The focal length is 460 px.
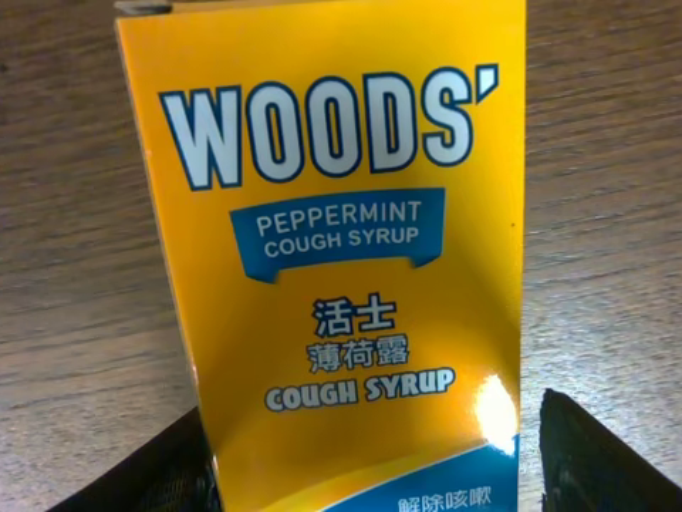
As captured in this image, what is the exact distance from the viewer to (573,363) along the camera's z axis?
0.123 metres

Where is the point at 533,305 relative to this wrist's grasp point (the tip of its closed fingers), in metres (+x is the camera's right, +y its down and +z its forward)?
(0.046, -0.022, 0.023)

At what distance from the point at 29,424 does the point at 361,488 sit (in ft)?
0.322

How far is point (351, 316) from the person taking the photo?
0.073 metres

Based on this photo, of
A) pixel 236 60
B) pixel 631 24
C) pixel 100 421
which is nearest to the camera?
pixel 236 60

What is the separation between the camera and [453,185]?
69mm

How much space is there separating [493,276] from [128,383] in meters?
0.099

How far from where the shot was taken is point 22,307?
11.7 cm

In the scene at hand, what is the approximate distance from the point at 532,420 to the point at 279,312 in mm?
93

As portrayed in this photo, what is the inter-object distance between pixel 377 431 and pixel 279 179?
0.044m

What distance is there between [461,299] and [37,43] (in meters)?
0.102

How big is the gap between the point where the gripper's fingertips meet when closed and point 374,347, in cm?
2.9

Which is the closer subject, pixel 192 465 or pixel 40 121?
pixel 192 465

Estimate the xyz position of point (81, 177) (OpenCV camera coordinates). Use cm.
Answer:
(-5.9, -1.8, 10.8)

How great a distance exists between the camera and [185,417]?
0.273 ft

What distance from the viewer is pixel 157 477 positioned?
0.068 meters

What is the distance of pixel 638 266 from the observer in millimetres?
116

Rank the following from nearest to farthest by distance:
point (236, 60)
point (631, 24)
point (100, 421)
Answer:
point (236, 60) < point (631, 24) < point (100, 421)

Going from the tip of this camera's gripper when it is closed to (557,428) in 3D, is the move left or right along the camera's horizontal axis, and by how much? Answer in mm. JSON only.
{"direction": "right", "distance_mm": 35}

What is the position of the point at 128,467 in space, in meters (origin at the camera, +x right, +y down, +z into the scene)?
(-0.030, 0.030, 0.067)

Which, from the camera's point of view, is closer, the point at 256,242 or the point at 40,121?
the point at 256,242

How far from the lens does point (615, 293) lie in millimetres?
118

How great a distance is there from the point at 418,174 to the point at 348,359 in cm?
3.1

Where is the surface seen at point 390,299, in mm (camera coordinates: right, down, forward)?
(8, 7, 72)

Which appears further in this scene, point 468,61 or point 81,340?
point 81,340

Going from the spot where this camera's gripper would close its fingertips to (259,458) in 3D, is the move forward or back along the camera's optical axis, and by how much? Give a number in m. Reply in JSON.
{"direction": "back", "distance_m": 0.017}

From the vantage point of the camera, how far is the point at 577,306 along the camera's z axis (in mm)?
119
